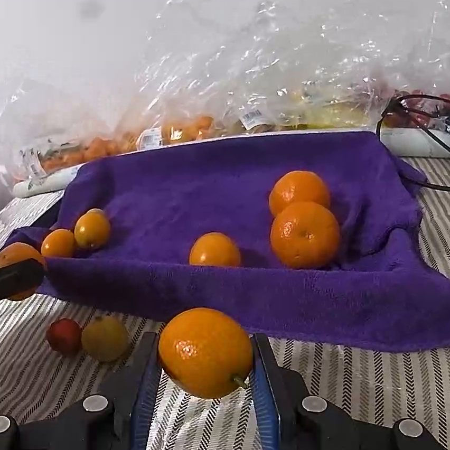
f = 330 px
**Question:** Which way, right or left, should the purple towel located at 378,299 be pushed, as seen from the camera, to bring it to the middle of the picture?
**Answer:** Left

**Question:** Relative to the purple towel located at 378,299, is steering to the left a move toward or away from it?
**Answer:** Away from

